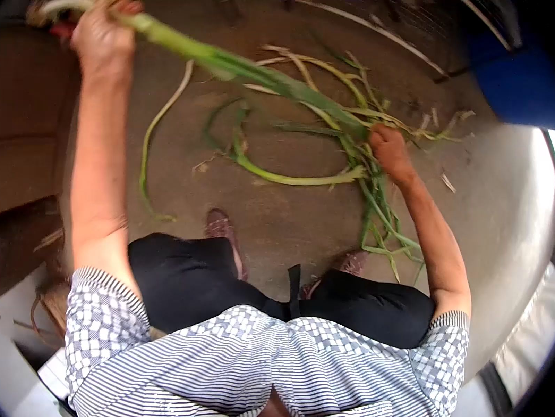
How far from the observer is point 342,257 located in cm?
56.8

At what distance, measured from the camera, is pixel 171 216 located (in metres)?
0.582

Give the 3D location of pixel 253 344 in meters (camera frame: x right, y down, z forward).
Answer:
(-0.025, 0.158, 0.213)

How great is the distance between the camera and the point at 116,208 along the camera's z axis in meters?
0.191

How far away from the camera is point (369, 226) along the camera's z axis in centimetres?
53.8

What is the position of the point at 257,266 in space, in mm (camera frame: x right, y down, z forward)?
(-56, 165, 595)

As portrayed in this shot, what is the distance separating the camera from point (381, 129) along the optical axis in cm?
30.5

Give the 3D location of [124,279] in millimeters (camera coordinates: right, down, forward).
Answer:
(-148, 71, 162)

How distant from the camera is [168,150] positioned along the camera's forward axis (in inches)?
21.11

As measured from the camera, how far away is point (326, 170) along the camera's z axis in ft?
1.684

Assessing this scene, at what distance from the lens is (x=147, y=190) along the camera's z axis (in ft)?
1.875

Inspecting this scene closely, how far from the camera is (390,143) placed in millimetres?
286
